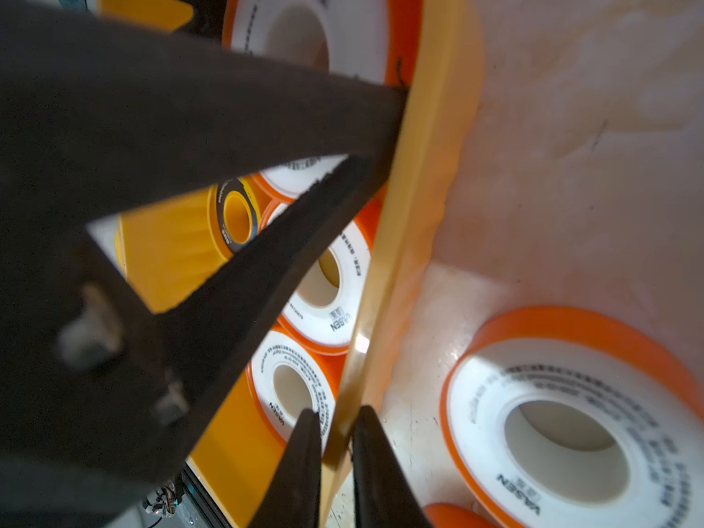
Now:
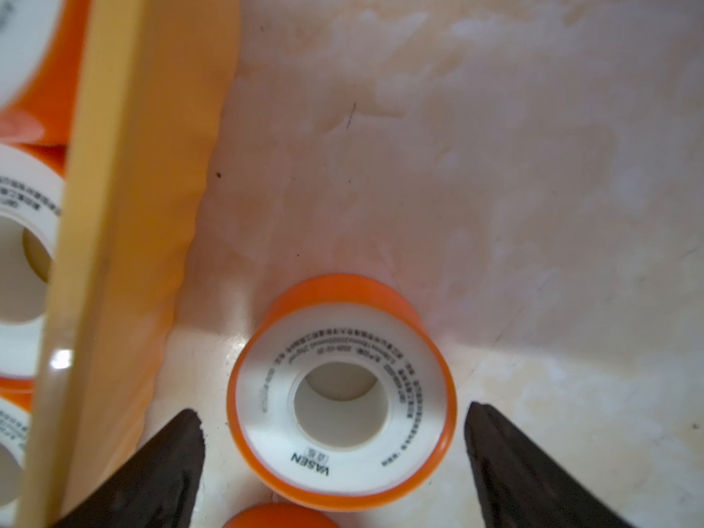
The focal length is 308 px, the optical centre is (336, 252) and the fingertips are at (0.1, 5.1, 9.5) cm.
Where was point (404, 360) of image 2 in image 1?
[660, 431]
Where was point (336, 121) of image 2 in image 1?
[578, 144]
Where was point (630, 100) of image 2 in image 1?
out of view
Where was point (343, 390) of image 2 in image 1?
[564, 435]
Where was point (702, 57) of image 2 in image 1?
out of view
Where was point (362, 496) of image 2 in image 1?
out of view
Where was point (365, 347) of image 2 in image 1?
[599, 398]
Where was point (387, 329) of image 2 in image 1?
[636, 388]
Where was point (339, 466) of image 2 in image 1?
[551, 512]
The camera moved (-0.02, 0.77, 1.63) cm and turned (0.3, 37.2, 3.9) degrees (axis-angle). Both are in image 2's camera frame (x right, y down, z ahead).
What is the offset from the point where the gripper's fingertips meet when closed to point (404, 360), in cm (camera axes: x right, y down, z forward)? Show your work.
In image 1: (660, 431)
Lens distortion: small
Corrected for the turn = (660, 431) rotated by (-0.3, -37.2, -3.9) degrees = (394, 368)
Disparity in x = 394 - 404 = -10 px
Pixels from centre = 394 - 336 = 58 px
Depth = (focal length * move right - pixels from centre * move ahead) / disparity = (308 * (-0.02) - 58 * 1.63) / (-10) = (-6.16 - 94.54) / (-10) = -100.7 / (-10) = 10.1 cm
Right of the camera ≈ 2.2 cm
Down from the camera ≈ 3.3 cm
From the fingertips = (right, down, depth) - fingertips = (2.2, 3.3, 10.1) - (0.1, 5.1, 9.5) = (2.1, -1.8, 0.6) cm
Would closing now pinch that exact spot? maybe
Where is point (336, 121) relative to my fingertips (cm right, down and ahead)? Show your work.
In image 1: (578, 144)
Lens distortion: small
Corrected for the turn = (578, 144) rotated by (-0.3, -37.2, -3.9) degrees = (335, 161)
Disparity in y = 161 - 121 = 40 px
Pixels from centre = 161 - 252 = -91 px
Depth = (focal length * move down - pixels from centre * move ahead) / disparity = (308 * 0.77 - (-91) * 1.63) / 40 = (237.16 - (-148.33)) / 40 = 385.49 / 40 = 9.6 cm
Right of the camera ≈ 0.0 cm
Down from the camera ≈ -3.8 cm
From the fingertips = (right, down, depth) - fingertips = (0.0, -3.8, 9.6) - (0.1, 5.1, 9.5) = (-0.1, -8.9, 0.1) cm
Would closing now pinch that exact spot? no
